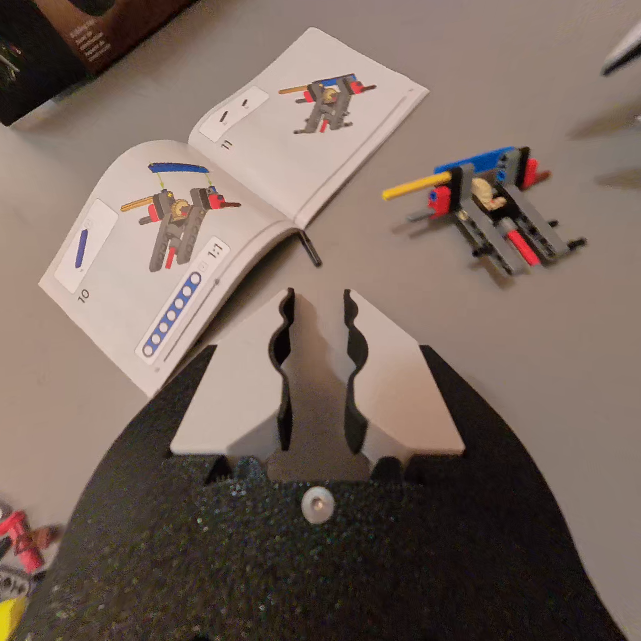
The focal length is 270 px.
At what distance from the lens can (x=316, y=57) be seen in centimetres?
19.8

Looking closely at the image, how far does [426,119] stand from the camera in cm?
18.4

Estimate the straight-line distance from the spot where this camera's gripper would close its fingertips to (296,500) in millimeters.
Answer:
113

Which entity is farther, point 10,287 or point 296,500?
point 10,287

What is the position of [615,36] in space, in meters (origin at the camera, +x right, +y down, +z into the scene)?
(0.213, -0.205, 0.194)

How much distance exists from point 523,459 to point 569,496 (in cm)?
11.6

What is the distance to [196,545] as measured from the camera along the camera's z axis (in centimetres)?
4.5

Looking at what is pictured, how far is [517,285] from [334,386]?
0.397 ft

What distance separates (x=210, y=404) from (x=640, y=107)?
12.33 inches

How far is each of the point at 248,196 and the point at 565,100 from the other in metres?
0.224

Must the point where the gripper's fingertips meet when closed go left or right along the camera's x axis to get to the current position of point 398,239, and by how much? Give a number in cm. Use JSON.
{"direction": "right", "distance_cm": 4.8}

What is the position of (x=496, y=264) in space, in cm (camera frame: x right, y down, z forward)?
(9.4, -3.0, 14.5)

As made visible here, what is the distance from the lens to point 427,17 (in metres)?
0.204

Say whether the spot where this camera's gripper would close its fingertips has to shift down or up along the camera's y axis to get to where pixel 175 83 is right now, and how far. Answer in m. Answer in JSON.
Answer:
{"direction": "up", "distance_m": 0.158}

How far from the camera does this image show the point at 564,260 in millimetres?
159

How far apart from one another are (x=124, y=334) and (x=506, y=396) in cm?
21.1

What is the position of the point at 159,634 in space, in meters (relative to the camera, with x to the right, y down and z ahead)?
(-0.022, 0.043, 0.037)

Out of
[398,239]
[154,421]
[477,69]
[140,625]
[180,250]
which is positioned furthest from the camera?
[477,69]

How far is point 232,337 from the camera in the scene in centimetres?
9.8

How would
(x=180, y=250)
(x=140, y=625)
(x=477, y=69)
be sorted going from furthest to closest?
(x=477, y=69) > (x=180, y=250) > (x=140, y=625)

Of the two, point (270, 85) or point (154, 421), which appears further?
point (270, 85)

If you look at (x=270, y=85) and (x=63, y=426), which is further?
(x=270, y=85)

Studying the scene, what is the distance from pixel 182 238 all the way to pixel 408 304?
131 mm

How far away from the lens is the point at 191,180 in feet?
0.506

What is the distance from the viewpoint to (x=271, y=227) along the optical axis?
0.487 ft

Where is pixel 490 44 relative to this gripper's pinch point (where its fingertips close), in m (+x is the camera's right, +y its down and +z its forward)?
(0.124, -0.187, 0.043)

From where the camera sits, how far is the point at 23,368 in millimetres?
154
